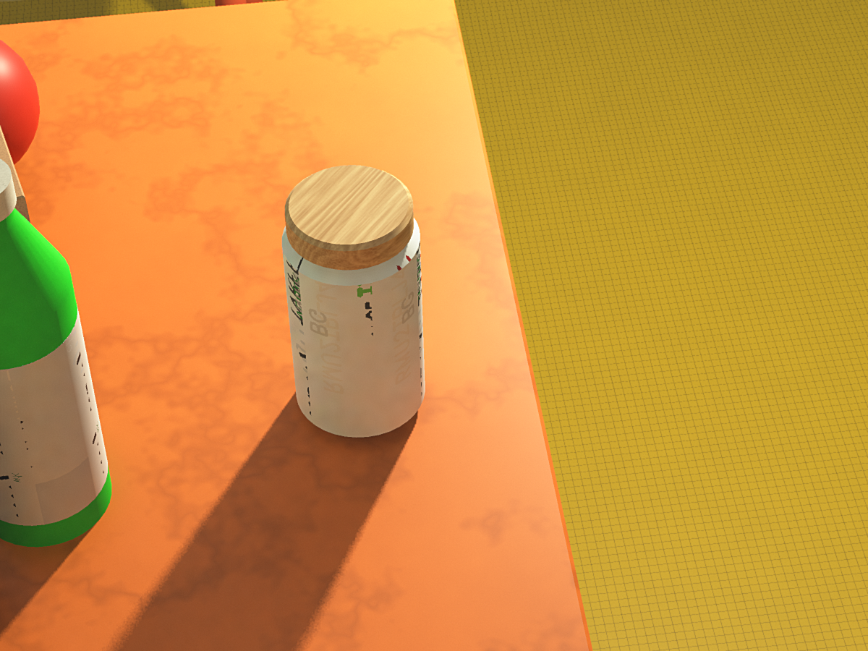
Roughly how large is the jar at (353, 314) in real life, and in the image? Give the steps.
Actual span ≈ 13.0 cm
Endpoints: (348, 165), (358, 436)
Apparent span = sqrt((358 - 348)^2 + (436 - 165)^2) = 271 px
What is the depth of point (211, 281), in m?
1.062
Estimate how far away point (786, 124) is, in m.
2.392
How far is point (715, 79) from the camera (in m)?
2.451
